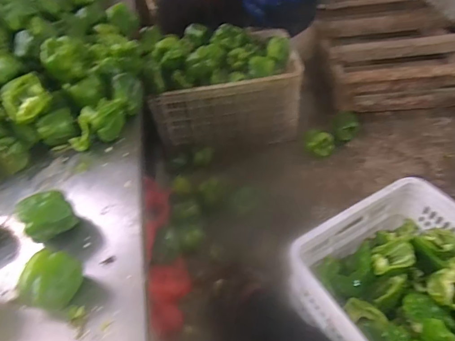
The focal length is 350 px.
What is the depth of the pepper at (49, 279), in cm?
52.2
